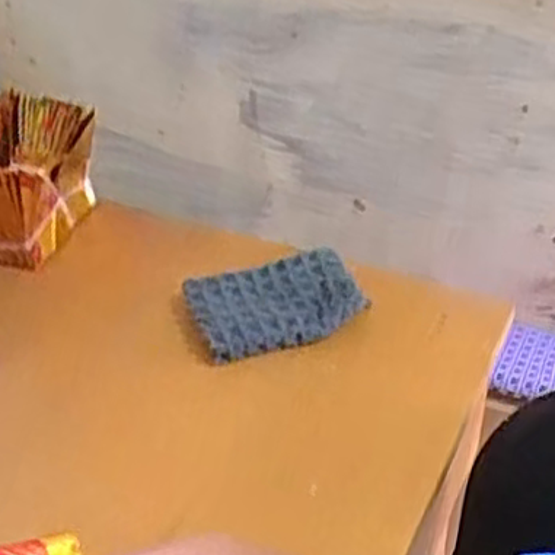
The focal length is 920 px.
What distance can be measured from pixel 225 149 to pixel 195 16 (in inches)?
4.44

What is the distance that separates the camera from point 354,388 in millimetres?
564

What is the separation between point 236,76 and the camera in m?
0.802

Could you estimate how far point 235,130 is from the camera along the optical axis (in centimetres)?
83.0

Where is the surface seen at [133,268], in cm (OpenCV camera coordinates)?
(-10.0, -0.4, 66.7)

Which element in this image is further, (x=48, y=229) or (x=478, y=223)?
(x=478, y=223)

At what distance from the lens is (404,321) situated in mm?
602

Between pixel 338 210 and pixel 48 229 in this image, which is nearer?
pixel 48 229

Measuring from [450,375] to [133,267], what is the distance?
24.0 centimetres

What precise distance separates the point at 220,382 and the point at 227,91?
0.332 meters

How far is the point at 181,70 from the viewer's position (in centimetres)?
81.7

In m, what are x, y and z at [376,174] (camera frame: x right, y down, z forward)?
(0.085, -0.085, 0.794)

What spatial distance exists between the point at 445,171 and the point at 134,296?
0.942 feet

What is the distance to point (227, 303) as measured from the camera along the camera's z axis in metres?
0.592

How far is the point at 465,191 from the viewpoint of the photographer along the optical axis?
772 mm

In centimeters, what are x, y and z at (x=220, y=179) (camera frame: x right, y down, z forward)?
(-5.0, -8.5, 85.9)

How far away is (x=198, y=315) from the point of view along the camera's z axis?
1.923 feet

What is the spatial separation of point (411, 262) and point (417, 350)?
238mm

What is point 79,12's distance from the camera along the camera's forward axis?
0.816 meters

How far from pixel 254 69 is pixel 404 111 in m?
0.129
